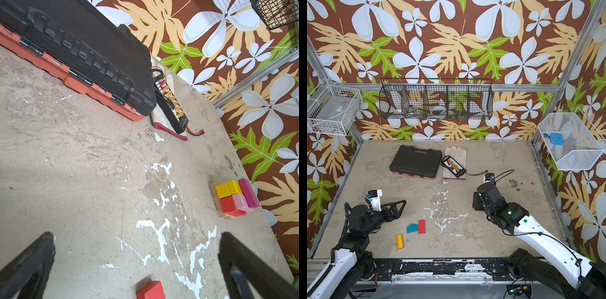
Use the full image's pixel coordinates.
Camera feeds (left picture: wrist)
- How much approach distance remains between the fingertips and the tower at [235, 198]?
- 222 mm.
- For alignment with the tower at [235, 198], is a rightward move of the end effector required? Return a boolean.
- True
